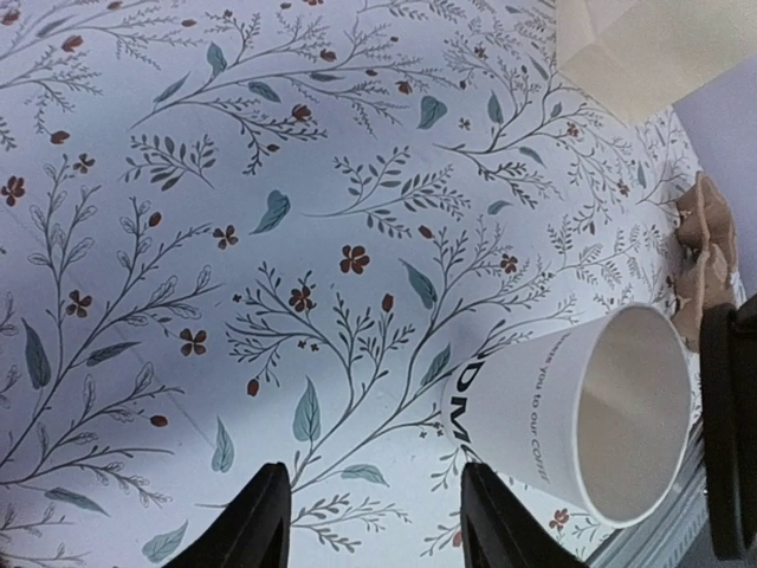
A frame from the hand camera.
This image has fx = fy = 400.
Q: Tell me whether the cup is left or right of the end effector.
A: right
